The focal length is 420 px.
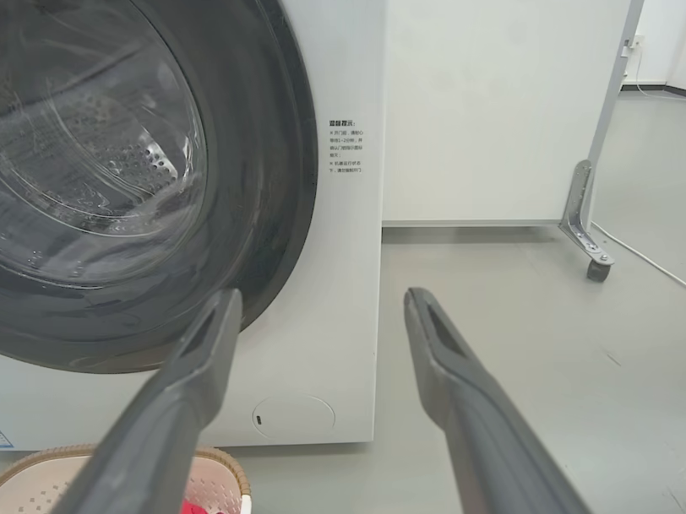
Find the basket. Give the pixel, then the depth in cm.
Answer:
(24, 495), 43.1 cm

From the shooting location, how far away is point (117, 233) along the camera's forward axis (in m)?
0.433

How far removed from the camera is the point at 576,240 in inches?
41.80

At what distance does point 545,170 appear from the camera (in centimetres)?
104.8

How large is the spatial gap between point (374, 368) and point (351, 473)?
18.0 cm

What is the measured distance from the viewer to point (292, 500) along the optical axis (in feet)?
1.780

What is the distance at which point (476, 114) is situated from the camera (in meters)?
0.980

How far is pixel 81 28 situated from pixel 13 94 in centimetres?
10.2

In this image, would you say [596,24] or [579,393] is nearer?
[579,393]

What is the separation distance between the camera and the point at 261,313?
44.0 centimetres

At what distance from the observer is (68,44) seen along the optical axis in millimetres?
364

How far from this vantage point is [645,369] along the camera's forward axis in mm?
738

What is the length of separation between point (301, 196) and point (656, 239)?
4.008 ft

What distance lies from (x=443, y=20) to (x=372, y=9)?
25.59 inches

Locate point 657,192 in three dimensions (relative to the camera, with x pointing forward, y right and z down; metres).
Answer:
(1.486, 1.117, -0.231)

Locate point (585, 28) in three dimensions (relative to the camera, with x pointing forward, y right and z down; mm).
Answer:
(896, 507, -478)

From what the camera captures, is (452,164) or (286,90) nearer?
(286,90)

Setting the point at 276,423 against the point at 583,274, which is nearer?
the point at 276,423
